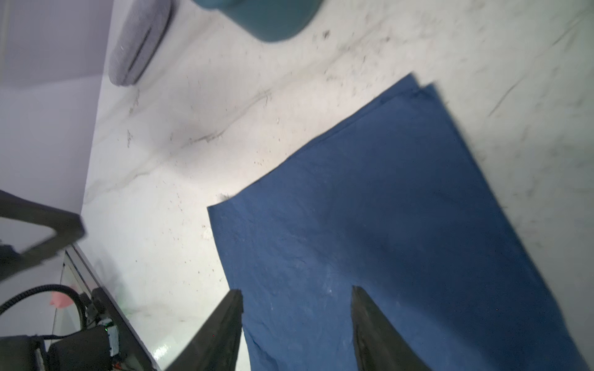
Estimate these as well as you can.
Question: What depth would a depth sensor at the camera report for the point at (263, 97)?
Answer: 19.2 cm

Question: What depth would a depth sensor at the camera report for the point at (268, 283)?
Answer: 17.1 cm

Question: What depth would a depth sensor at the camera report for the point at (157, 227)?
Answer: 27.4 cm

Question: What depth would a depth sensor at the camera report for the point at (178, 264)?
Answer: 24.4 cm

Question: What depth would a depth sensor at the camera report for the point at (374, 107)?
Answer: 13.9 cm

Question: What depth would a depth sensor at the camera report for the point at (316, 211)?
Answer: 15.4 cm

